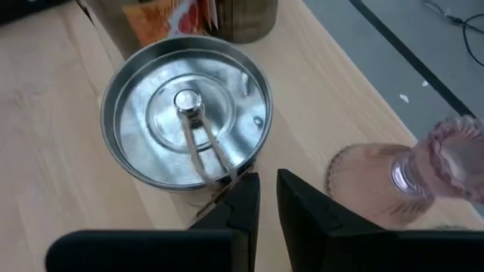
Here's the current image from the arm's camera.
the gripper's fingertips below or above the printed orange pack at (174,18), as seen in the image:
below
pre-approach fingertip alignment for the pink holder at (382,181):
8cm right, 2cm down
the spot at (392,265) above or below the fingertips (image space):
below
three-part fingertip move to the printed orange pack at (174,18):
6cm left, 7cm up, 8cm forward
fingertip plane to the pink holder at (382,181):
4cm
